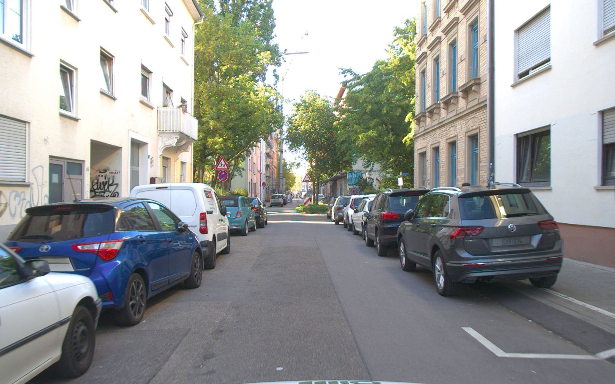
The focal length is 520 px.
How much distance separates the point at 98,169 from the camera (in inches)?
699

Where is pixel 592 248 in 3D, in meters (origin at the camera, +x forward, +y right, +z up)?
(10.49, 5.67, -1.16)

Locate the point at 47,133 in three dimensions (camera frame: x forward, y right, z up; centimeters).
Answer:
(1239, -634, 127)

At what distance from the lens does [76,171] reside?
14.7m

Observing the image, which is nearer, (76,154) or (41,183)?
(41,183)

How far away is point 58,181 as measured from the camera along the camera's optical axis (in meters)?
13.2

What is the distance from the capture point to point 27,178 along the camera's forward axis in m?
11.5

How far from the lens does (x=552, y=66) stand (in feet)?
39.6

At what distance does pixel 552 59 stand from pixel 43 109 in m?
12.0

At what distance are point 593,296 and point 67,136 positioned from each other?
486 inches

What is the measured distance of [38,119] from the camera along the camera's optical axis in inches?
468

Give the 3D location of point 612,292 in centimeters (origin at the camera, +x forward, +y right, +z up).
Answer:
(784, 455, -149)

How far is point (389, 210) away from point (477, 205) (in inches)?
211

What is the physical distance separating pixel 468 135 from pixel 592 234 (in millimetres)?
7995

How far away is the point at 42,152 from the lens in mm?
12069

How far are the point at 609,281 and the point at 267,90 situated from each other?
1509 inches

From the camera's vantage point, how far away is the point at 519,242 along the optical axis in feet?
24.7

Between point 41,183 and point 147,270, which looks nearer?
point 147,270

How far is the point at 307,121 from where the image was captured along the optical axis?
42.7 meters

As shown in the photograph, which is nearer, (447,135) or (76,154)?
(76,154)

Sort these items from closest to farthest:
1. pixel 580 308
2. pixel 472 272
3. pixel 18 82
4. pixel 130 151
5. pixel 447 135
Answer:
pixel 580 308, pixel 472 272, pixel 18 82, pixel 130 151, pixel 447 135

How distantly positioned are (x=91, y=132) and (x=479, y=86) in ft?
39.8

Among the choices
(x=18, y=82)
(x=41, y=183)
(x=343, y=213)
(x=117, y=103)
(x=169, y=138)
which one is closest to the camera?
(x=18, y=82)
